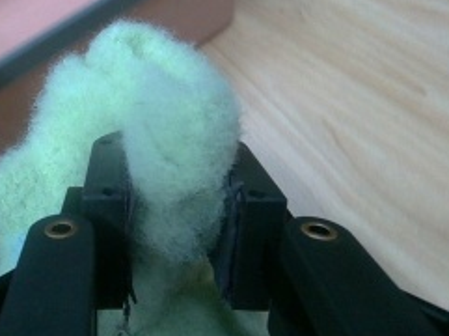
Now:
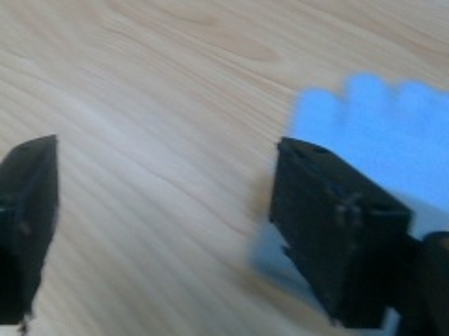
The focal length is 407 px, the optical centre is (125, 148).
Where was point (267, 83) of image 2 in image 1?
out of view
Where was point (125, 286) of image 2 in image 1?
out of view
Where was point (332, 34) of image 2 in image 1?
out of view
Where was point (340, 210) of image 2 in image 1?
on the gripper
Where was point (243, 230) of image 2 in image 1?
out of view
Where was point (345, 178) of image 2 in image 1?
on the gripper
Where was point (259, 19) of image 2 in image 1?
out of view
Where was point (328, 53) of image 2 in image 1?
out of view
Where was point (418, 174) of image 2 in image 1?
out of view
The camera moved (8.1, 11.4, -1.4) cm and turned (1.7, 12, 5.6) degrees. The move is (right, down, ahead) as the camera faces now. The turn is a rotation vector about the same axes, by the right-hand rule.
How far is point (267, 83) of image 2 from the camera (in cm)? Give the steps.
Match in image 1: out of view, so can't triangulate
Estimated depth ≈ 21.5 cm
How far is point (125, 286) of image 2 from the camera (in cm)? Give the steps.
Match in image 1: out of view, so can't triangulate
Estimated depth ≈ 16.5 cm
